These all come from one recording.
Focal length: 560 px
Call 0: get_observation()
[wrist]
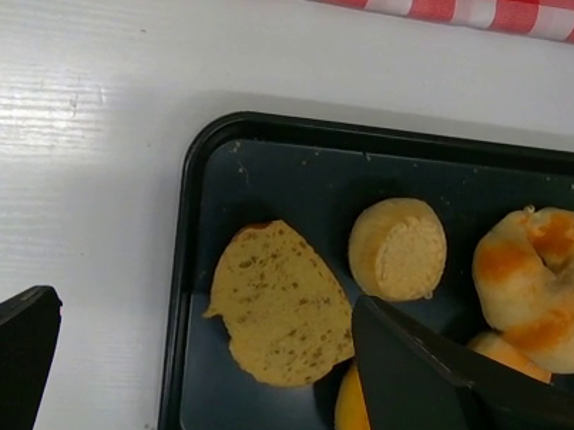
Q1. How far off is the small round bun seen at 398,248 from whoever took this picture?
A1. 34.9 cm

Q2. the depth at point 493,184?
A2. 40.4 cm

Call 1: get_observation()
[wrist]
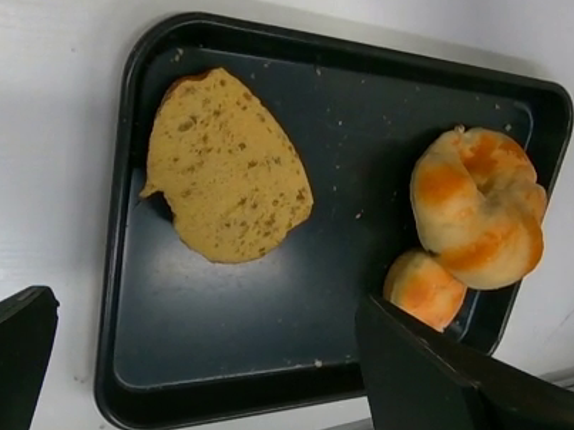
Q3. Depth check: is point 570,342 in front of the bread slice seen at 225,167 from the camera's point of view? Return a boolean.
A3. false

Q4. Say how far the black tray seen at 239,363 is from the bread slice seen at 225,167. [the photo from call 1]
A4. 15.0 cm

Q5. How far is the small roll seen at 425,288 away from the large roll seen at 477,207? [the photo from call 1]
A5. 6.7 cm

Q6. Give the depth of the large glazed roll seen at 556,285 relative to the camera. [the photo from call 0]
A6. 37.0 cm

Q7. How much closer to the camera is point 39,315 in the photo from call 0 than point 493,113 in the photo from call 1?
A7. 29.8 cm

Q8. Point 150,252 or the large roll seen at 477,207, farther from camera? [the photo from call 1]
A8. the large roll seen at 477,207

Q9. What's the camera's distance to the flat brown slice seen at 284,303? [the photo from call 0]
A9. 34.7 cm

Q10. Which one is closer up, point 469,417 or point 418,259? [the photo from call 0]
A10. point 469,417

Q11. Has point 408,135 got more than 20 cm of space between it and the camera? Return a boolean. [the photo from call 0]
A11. true

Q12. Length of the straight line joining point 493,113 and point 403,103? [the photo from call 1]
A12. 8.8 cm

